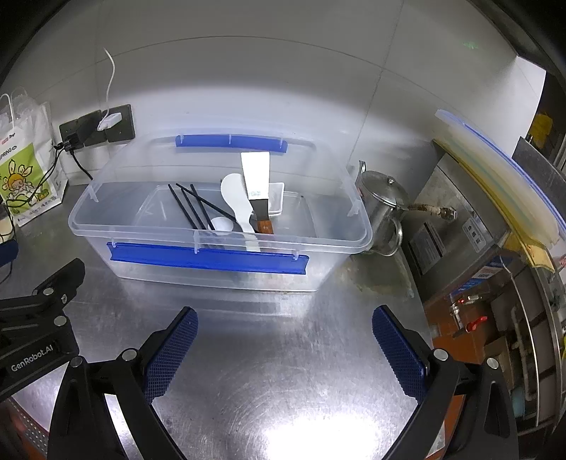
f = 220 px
(1) From where the camera stands, is pixel (378, 125) or pixel (359, 355) closer?
Solution: pixel (359, 355)
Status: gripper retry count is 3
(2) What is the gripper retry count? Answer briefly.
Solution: 3 retries
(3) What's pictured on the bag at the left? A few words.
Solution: A cartoon rabbit on green
(4) Kindly provide the distance between pixel (158, 196) and the brushed stainless steel countertop near (268, 418). Use mm. Just the number.
Solution: 450
(5) Pixel (378, 331) and the brushed stainless steel countertop near (268, 418): which of them is farther from the lens?
Solution: brushed stainless steel countertop near (268, 418)
(6) Say whether pixel (158, 196) is located less than 800 millimetres from the camera that shot this.
Solution: Yes
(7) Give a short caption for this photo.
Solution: Robot arms facing a bin of utensils
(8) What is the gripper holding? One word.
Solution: Nothing
